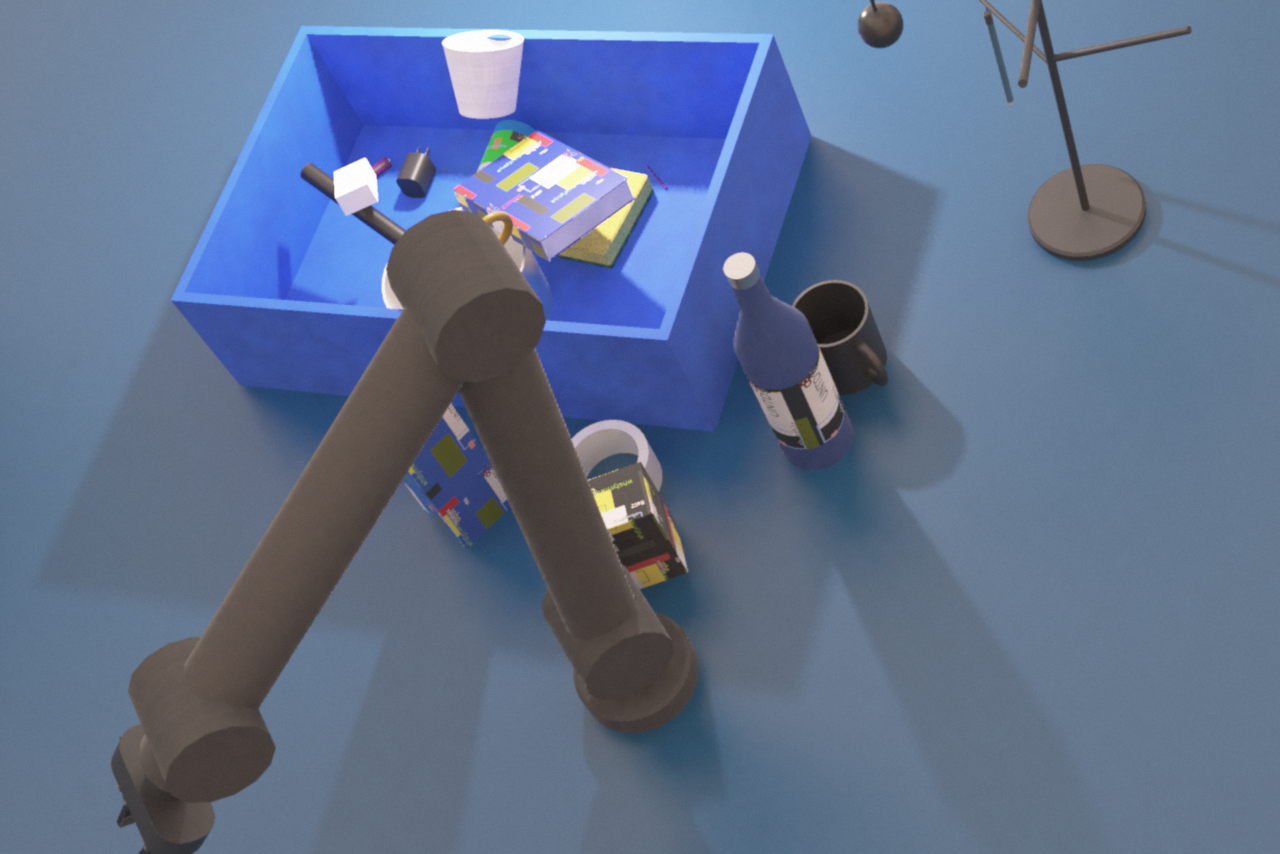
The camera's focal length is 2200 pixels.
In the depth comparison of the ball at pixel [880, 25] and the block at pixel [355, 186], the closer one is the ball.
The block at pixel [355, 186] and the charger at pixel [416, 174] are 0.5 feet apart.
The book at pixel [546, 194] sits 7.8 feet from the camera.
